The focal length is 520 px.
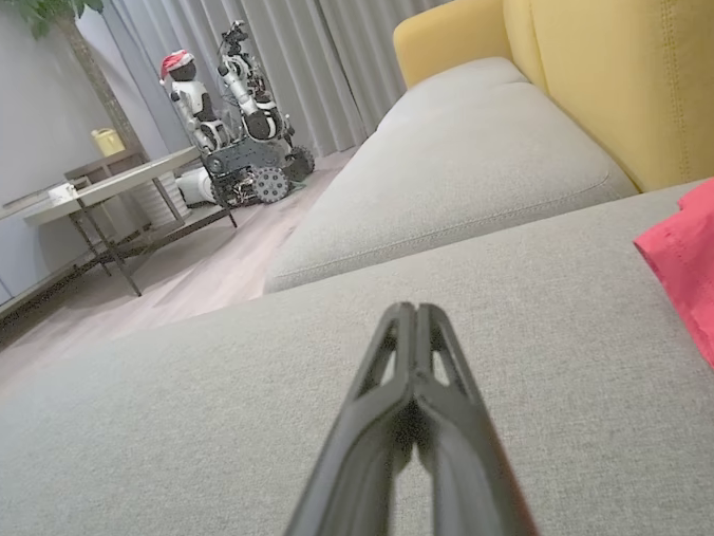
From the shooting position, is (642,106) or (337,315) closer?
(337,315)

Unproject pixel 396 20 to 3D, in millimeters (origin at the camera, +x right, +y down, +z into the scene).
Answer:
(272, -1667, 3519)

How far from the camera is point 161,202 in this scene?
3.528 metres

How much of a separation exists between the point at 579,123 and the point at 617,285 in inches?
31.36

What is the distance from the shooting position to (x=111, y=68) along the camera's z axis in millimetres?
3830

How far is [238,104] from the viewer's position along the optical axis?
300.1cm

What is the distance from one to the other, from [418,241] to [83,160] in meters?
3.245

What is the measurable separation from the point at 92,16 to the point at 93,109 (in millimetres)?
788

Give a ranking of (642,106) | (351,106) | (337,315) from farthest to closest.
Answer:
(351,106) → (642,106) → (337,315)

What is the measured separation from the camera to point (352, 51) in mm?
3661

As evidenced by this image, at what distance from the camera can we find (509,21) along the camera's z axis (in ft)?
7.683

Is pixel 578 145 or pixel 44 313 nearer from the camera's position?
pixel 578 145

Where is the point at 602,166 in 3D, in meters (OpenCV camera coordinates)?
(0.336, -0.139, 0.684)

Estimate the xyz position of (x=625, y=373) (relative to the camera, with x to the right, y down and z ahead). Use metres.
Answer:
(0.139, 0.055, 0.256)

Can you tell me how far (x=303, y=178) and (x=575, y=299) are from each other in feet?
10.154

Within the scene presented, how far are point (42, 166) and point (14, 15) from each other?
0.916 m

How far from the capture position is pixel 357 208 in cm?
83.7

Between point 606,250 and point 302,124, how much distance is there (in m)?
3.760

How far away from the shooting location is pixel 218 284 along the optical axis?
200.8 centimetres

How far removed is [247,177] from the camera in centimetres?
322.3

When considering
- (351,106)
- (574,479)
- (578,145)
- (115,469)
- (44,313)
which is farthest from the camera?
(351,106)

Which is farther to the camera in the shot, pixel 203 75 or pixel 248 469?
pixel 203 75

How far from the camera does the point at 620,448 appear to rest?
22.2 cm
